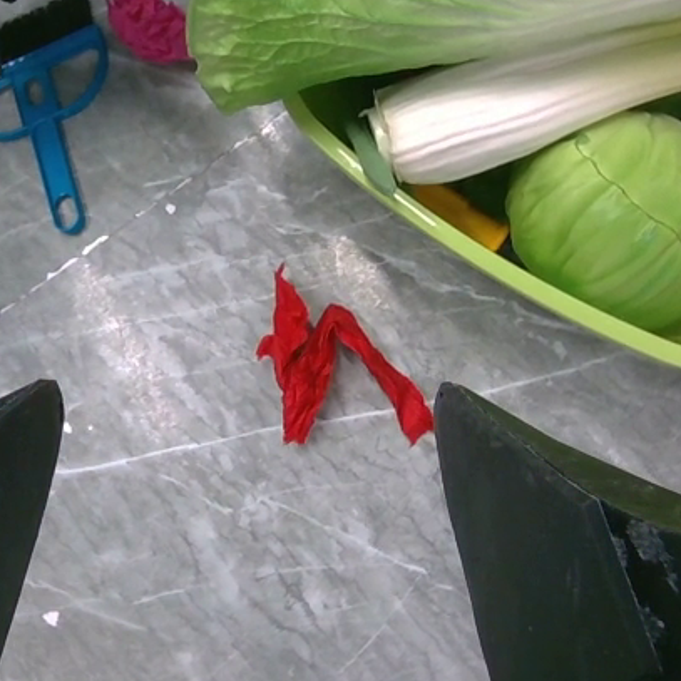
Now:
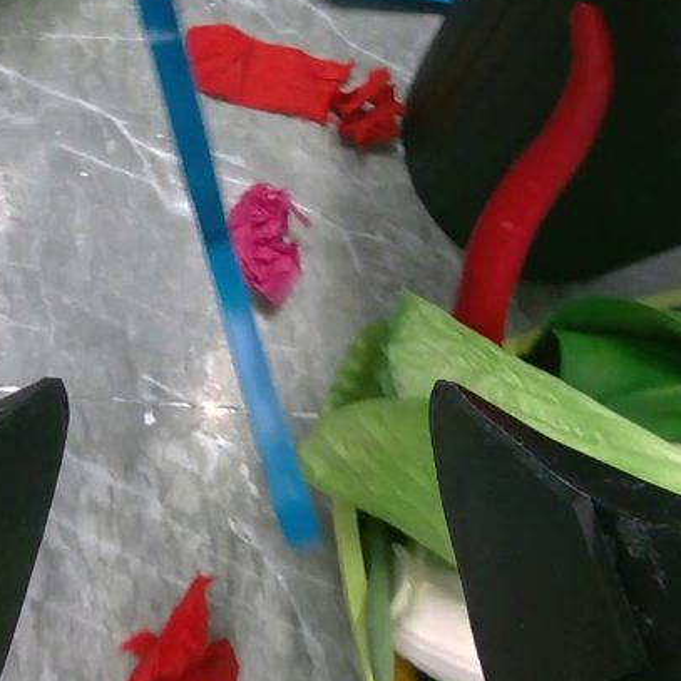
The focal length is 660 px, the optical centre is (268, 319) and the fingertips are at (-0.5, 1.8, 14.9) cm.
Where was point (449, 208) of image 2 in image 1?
out of view
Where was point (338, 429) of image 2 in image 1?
[203, 37]
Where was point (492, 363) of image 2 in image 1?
out of view
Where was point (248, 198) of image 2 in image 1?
[114, 3]
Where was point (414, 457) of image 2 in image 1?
[260, 2]
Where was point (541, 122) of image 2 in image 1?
out of view
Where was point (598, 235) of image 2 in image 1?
out of view
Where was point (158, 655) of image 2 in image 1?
[280, 342]
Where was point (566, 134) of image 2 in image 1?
out of view
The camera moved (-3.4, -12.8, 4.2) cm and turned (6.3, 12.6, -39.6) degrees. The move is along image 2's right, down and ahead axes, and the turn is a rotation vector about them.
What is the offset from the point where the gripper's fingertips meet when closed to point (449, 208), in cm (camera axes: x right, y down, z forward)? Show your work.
In image 1: out of view, so can't triangulate
Estimated depth ≈ 38.1 cm
Right of the camera = (x - centre x) * depth / focal length = (449 - 268) * 38.1 / 660 = 10.4 cm
Down from the camera = (y - centre y) * depth / focal length = (208 - 319) * 38.1 / 660 = -6.4 cm
Offset = (right, down, depth) - fingertips = (10.4, -6.4, 38.1) - (-0.5, 1.8, 14.9) = (10.9, -8.2, 23.2) cm
Is that point where the fingertips would close? no
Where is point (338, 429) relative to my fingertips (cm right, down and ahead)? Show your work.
In image 1: (203, 37)
Lens distortion: small
Corrected for the turn = (203, 37) rotated by (-6.3, -12.6, 39.6) degrees = (238, 86)
Parallax in y = 86 - 429 = -343 px
Pixels from centre = 86 - 319 = -233 px
Depth = (focal length * move down - pixels from centre * move ahead) / parallax = (660 * (-12.8) - (-233) * 4.2) / (-343) = (-8448 - (-978.6)) / (-343) = -7469.4 / (-343) = 21.8 cm
Right of the camera = (x - centre x) * depth / focal length = (338 - 268) * 21.8 / 660 = 2.3 cm
Down from the camera = (y - centre y) * depth / focal length = (429 - 319) * 21.8 / 660 = 3.6 cm
Offset = (right, down, depth) - fingertips = (2.3, 3.6, 21.8) - (-0.5, 1.8, 14.9) = (2.8, 1.8, 6.9) cm
Is that point where the fingertips would close? no
